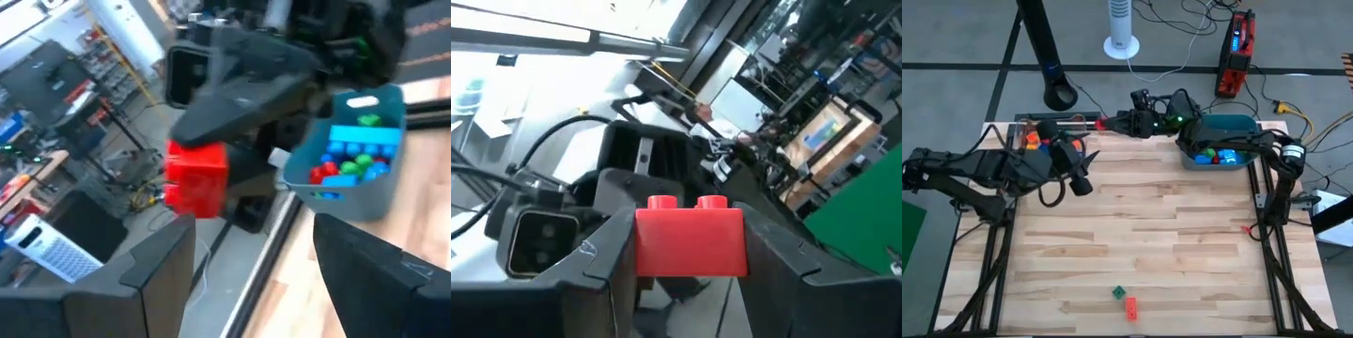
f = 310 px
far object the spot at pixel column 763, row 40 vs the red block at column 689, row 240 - The spot at pixel column 763, row 40
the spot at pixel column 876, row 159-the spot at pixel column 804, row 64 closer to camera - The spot at pixel column 876, row 159
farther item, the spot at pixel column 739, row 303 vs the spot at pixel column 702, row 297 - The spot at pixel column 702, row 297
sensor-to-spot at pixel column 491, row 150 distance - 252 centimetres
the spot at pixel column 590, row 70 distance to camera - 341 centimetres
